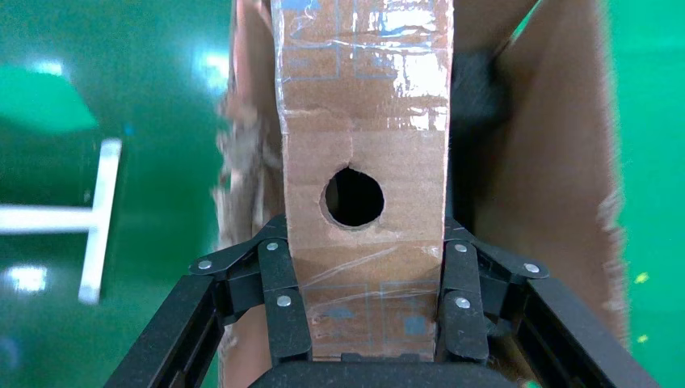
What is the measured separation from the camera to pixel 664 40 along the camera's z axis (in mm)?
403

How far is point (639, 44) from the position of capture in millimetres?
407

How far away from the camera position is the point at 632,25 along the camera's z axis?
0.407 m

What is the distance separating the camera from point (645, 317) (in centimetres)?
42.8

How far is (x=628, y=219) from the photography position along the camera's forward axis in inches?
16.66

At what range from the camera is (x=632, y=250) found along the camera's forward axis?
425 mm

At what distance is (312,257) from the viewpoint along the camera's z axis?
119 mm

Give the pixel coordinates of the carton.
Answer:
[557, 202]

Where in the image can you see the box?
(364, 121)

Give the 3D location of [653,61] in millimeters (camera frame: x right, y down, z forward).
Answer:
(360, -160, 405)

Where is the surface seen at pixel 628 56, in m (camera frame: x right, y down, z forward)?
(0.335, -0.167, 0.409)

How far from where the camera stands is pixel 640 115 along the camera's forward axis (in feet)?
1.349
